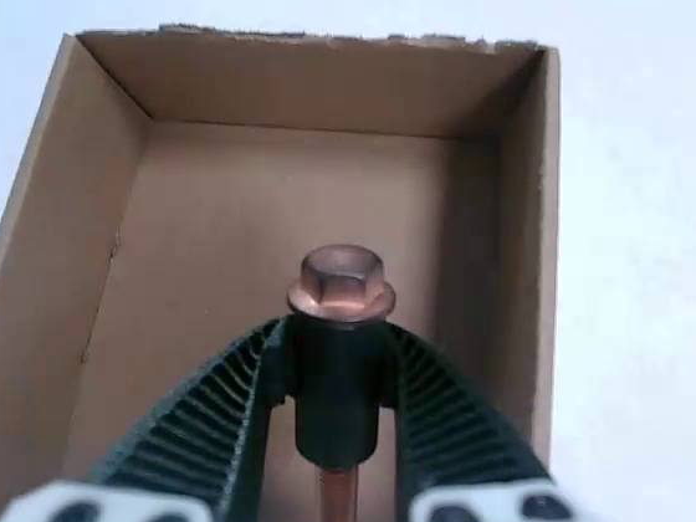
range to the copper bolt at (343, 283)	5 in.
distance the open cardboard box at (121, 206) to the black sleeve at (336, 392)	5 in.
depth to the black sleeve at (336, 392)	5 in.
